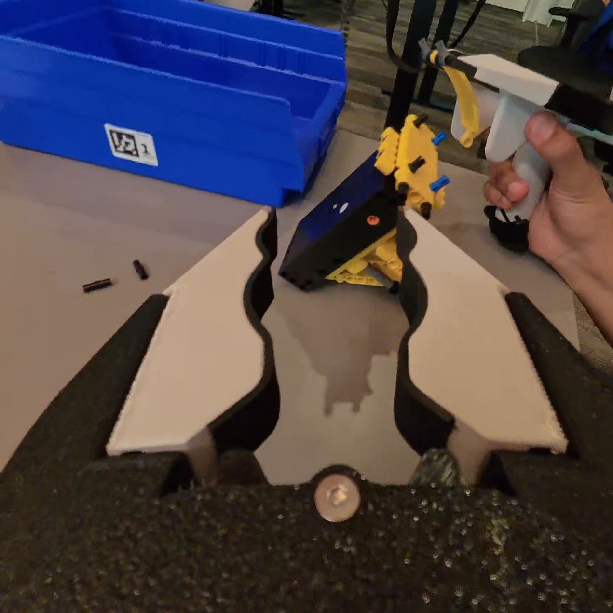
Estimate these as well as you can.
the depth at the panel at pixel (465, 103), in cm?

24.8

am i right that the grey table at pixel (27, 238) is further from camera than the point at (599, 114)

yes

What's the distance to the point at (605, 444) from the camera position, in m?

0.062

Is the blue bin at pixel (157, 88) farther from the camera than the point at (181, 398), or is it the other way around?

blue bin at pixel (157, 88)

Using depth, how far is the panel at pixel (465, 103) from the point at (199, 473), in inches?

11.0

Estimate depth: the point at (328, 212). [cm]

24.2

